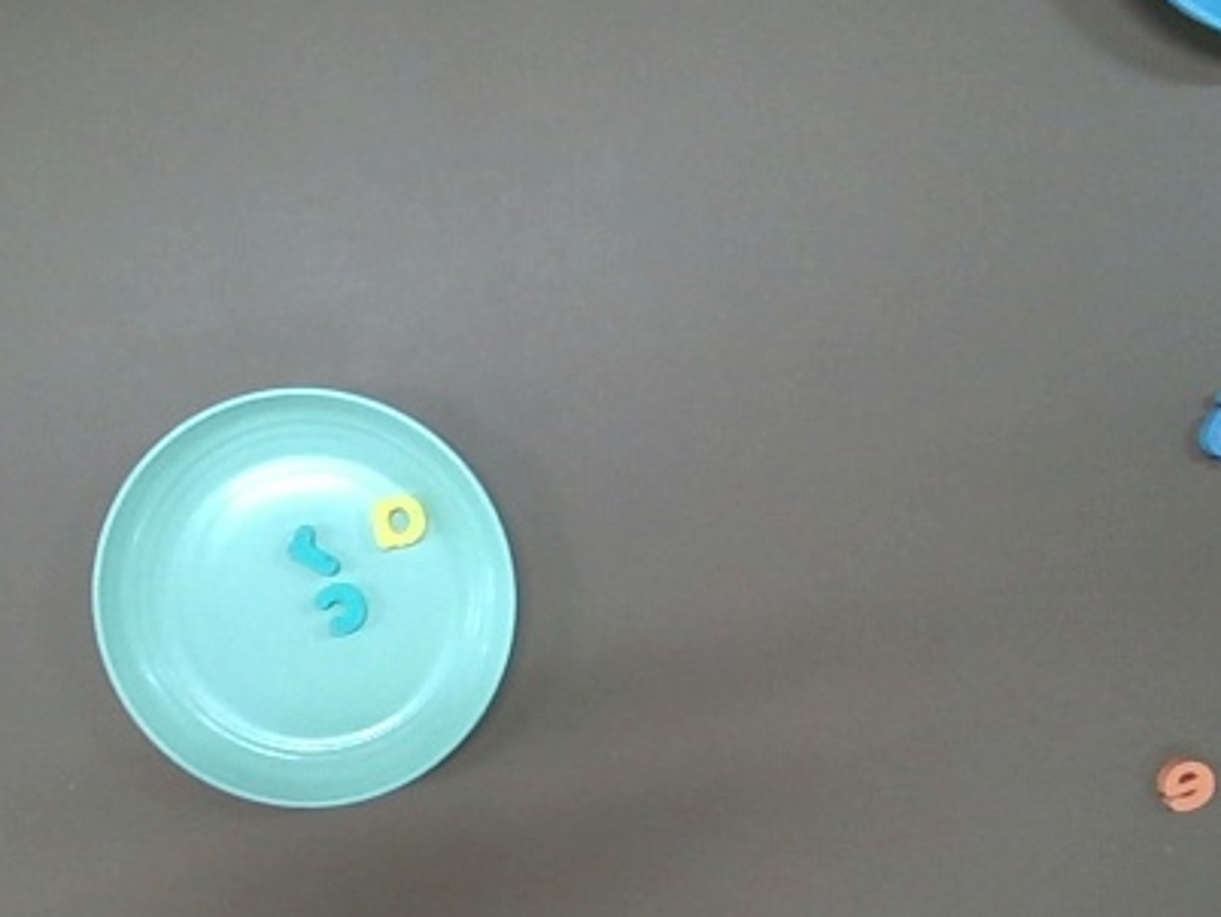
**Determine whether the green plate located at (290, 702) is narrower than 100 millimetres.**
nope

